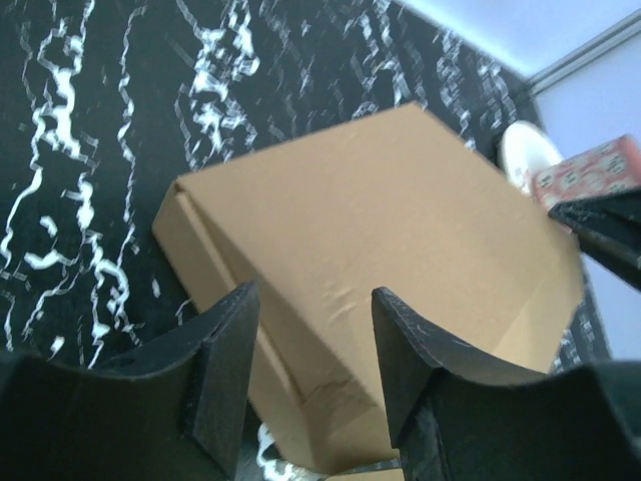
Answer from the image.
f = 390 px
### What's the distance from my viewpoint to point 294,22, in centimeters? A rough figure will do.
40 centimeters, roughly.

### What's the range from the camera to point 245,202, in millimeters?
213 millimeters from the camera.

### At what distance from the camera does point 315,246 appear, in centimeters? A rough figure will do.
21 centimeters, roughly.

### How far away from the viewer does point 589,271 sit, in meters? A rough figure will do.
I'd say 0.62 meters.

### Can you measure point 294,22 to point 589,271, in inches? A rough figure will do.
Just about 23 inches.

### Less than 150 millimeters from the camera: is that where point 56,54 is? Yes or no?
no

